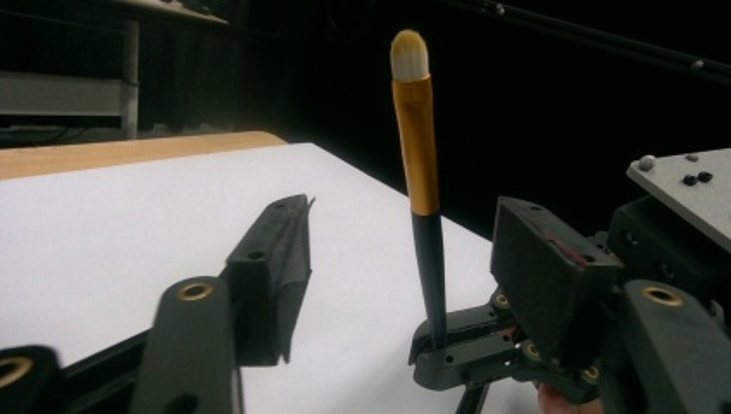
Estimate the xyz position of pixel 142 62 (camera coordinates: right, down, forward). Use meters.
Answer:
(-1.075, -0.693, 1.781)

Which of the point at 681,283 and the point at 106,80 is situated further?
the point at 106,80

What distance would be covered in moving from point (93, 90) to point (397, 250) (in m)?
1.64

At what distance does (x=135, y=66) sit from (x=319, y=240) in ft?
5.09

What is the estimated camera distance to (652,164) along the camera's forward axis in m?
0.15

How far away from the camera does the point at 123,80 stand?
151.4 cm

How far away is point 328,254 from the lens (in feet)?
1.20

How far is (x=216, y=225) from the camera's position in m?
0.35

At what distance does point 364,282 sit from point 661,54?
1022 millimetres

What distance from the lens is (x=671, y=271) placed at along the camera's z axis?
0.487 feet

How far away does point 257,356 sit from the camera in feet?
0.23

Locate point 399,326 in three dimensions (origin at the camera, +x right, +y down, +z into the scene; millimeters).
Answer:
(27, 97, 304)

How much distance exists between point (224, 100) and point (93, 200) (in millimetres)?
2143

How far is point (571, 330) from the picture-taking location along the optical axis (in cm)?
7.3

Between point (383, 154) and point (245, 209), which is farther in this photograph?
point (383, 154)

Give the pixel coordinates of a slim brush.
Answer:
(414, 130)

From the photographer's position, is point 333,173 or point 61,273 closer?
point 61,273

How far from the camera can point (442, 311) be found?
0.13m
